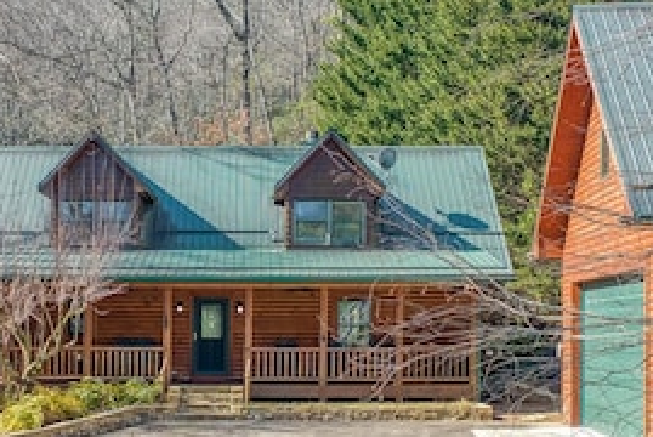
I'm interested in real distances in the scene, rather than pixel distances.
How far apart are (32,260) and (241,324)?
4904 mm

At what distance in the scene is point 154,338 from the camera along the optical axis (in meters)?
20.6

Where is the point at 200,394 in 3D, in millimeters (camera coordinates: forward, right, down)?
(18968, -2563, 3567)

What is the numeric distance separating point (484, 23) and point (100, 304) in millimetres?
12700

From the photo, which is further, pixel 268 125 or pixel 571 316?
pixel 268 125

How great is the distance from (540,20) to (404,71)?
6.02 meters

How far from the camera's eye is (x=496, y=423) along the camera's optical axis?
1822 cm

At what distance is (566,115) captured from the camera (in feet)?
53.6

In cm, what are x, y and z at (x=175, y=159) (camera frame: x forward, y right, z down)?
(2275, -362, -140)

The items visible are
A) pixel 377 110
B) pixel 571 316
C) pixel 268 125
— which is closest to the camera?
pixel 571 316

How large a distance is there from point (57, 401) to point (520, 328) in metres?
12.2

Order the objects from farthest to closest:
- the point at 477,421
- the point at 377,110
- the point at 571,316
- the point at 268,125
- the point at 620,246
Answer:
the point at 268,125 → the point at 377,110 → the point at 477,421 → the point at 620,246 → the point at 571,316

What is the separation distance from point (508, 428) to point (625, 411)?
10.9ft

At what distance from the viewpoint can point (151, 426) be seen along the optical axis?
16.9m

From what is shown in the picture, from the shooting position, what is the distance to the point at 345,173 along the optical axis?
66.1 feet

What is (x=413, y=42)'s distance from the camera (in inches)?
1154

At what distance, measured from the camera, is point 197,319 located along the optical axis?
21.4 meters

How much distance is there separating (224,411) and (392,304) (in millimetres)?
4624

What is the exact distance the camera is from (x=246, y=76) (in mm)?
33611

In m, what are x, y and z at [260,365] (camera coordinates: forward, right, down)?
(19.80, -1.39, 3.08)

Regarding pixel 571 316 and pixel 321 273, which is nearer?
pixel 571 316

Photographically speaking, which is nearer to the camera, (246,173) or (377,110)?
(246,173)

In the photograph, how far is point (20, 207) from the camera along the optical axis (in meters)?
20.7
